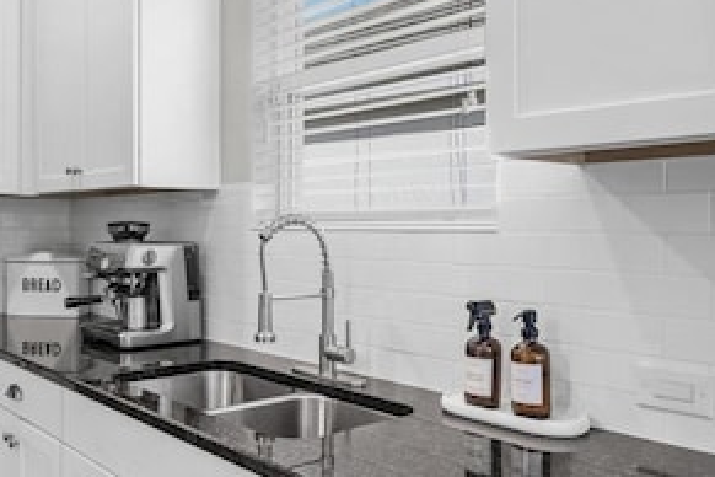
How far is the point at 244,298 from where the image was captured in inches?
97.5

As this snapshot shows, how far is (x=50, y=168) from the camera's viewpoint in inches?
113

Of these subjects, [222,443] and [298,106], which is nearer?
[222,443]

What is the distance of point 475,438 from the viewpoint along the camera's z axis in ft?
5.00

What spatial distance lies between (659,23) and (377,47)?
0.99 meters

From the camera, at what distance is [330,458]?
1.34 m

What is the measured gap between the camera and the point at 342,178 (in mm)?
2200

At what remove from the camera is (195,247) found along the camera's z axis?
103 inches

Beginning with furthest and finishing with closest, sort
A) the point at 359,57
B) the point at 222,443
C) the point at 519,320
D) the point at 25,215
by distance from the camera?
the point at 25,215 → the point at 359,57 → the point at 519,320 → the point at 222,443

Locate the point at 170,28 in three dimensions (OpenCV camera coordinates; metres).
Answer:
(-0.62, -0.69, 2.43)

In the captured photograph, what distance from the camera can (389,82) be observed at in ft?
6.80

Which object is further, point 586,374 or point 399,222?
point 399,222

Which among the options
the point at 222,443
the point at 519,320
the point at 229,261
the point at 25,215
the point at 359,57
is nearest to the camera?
the point at 222,443

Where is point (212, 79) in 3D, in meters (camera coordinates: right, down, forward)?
(-0.50, -0.54, 2.55)

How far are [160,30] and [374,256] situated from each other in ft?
3.45

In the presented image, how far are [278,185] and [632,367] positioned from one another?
1181 millimetres

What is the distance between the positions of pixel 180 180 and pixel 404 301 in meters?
0.91

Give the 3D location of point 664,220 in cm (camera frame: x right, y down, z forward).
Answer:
(56, -4, 154)

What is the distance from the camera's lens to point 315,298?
222 centimetres

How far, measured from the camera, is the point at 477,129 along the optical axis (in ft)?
6.11

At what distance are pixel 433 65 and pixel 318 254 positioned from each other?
0.63m

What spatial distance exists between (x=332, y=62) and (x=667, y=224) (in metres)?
1.05

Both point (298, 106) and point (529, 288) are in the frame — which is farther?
point (298, 106)
